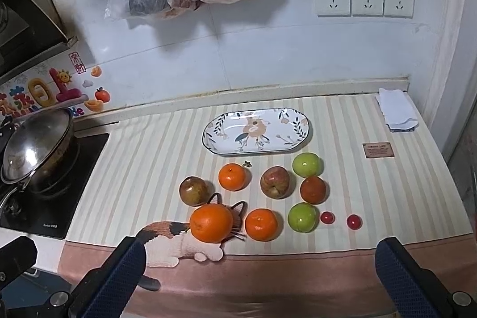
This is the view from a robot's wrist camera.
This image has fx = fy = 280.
Operator: Determine the length of the patterned oval tray. (in millimetres) Roughly is fine.
Robot: About 272 mm.
Operator: Next, the distance between the orange near (211,222) and the white cloth near (397,107). (in millimetres) Roughly is fine.
Robot: About 554 mm.
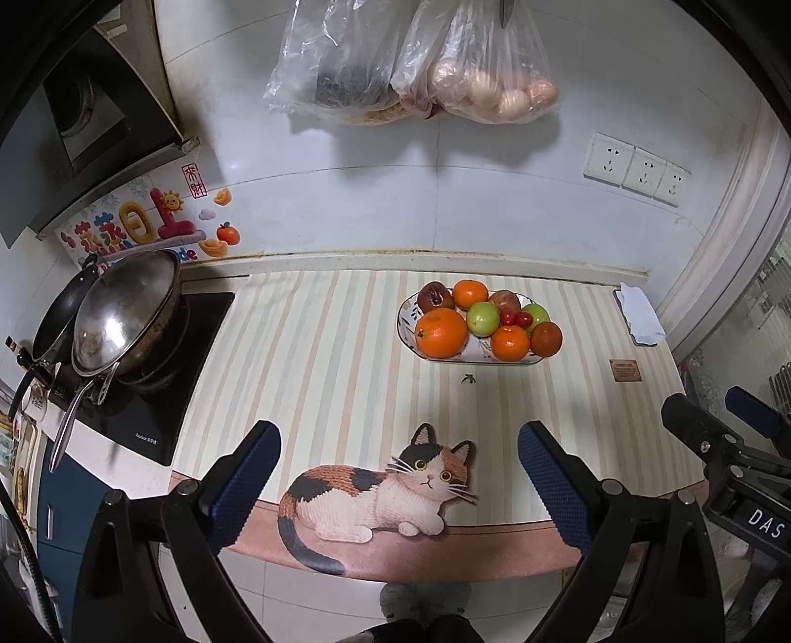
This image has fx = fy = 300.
Operator: Next, the distance between the patterned oval tray near (476,351) and the white cloth near (643,324). (in millimetres) Roughly is fine.
Robot: About 387 mm.
